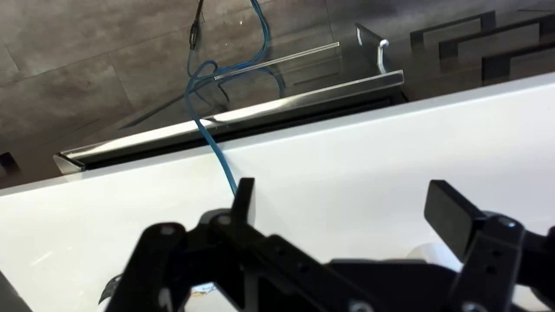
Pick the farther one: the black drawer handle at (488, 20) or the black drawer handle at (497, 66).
the black drawer handle at (488, 20)
